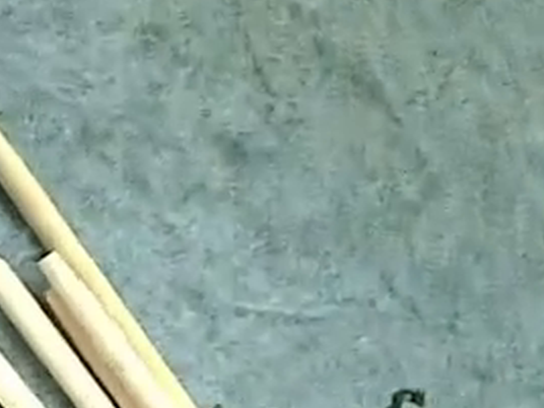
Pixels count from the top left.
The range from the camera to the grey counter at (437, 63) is 22.2 centimeters.
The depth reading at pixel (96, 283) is 17.4 centimeters.
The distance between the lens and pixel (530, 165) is 22.8 centimeters.
